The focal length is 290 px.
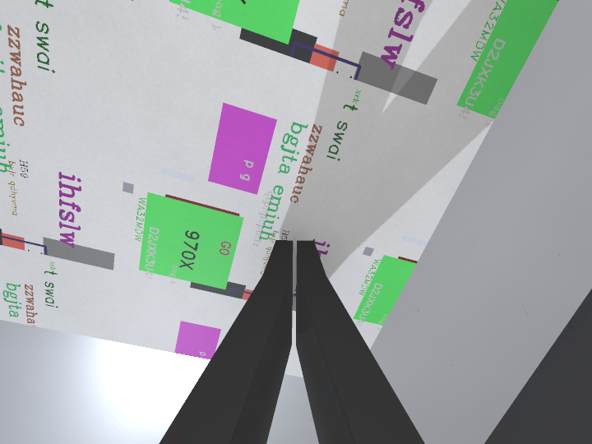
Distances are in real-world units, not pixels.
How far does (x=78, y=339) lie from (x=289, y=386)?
0.313 feet

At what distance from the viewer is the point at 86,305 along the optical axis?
0.093 meters

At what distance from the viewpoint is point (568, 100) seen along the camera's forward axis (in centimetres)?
9.1

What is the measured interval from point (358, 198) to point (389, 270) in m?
0.026

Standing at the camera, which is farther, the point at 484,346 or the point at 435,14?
the point at 484,346

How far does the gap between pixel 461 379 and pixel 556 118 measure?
0.119m

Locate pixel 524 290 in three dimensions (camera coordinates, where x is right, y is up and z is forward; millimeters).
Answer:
(95, -28, 121)

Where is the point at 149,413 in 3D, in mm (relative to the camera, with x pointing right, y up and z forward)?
(-73, -95, 144)

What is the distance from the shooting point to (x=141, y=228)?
8.3cm

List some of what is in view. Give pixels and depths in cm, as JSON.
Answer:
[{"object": "book", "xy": [234, 151], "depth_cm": 7.5}]

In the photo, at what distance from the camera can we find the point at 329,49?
0.219ft

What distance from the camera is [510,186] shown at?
4.02 inches

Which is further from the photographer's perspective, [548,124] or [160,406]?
[160,406]

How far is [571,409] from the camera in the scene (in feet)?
1.275

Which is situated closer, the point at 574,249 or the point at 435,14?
the point at 435,14

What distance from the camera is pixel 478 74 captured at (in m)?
0.070

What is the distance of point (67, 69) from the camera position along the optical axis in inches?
2.63
